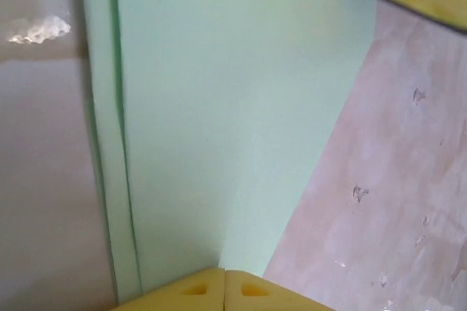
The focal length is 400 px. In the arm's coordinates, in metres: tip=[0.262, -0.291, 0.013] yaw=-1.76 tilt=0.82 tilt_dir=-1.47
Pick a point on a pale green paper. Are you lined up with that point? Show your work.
Pale green paper: at (246, 41)
Going straight down, the gripper lands at: (215, 286)
Gap right in the image ≈ 0.009 m
Gap up in the image ≈ 0.057 m
Image right, in the arm's axes = (cos(yaw), sin(yaw)) = (cos(-1.76), sin(-1.76)) = (-0.188, -0.982)
Image up, in the arm's axes = (-sin(yaw), cos(yaw)) = (0.982, -0.188)
Move = gap right × image right + gap up × image up = 0.009 × (-0.188, -0.982) + 0.057 × (0.982, -0.188) = (0.054, -0.020) m
Target = tip + move = (0.262, -0.291) + (0.054, -0.020) = (0.316, -0.311) m
Length of the move = √(0.054² + (-0.020)²) = 0.058 m
Lined up (within 0.02 m)? 0.058 ≥ 0.02, so no
